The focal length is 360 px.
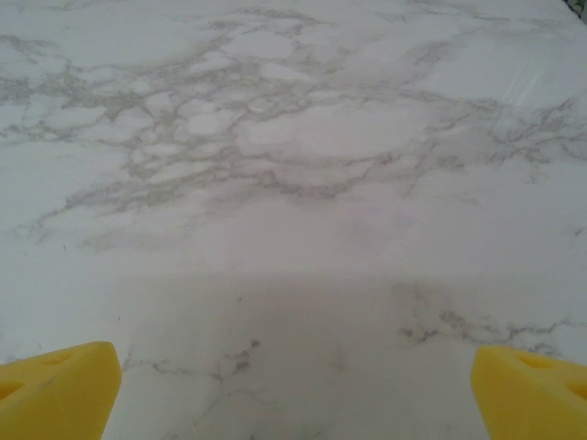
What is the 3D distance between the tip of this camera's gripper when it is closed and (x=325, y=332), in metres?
0.067

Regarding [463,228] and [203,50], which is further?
[203,50]

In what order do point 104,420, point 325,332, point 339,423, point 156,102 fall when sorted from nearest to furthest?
point 104,420 → point 339,423 → point 325,332 → point 156,102

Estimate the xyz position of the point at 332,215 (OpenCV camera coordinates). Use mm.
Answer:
(20, -2, 194)

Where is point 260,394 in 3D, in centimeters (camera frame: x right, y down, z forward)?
(-1.4, 7.1, 14.4)

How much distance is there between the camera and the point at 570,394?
0.065 meters

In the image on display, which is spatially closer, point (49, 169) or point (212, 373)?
point (212, 373)

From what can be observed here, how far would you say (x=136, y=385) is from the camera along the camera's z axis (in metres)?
0.147

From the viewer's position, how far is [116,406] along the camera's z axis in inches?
5.60

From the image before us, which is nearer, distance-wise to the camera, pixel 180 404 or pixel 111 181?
pixel 180 404

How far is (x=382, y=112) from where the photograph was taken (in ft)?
0.797

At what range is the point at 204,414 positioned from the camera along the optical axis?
140 millimetres

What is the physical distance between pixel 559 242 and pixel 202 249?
0.602 feet

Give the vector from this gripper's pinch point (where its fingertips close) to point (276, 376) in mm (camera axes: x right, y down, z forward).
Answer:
(-9, 29, 54)

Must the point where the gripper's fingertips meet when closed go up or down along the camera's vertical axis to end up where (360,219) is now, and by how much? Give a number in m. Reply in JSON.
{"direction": "up", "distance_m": 0.036}

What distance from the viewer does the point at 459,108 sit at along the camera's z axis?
9.60 inches

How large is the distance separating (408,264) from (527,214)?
0.076 meters

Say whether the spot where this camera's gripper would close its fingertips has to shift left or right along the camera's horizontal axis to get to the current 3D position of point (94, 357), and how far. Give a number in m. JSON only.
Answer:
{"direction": "left", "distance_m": 0.048}

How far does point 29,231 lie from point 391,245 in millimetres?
193

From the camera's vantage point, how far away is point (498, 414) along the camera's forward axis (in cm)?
8.2

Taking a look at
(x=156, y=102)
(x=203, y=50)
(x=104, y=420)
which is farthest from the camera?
(x=203, y=50)

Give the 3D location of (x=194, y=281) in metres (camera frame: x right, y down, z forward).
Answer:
(-0.048, 0.030, 0.173)

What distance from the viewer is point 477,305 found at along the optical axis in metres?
0.164

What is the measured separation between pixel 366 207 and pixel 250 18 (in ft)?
0.749

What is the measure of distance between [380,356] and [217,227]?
10.2 cm

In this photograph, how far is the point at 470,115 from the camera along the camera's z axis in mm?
239

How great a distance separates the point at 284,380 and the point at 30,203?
6.85 inches
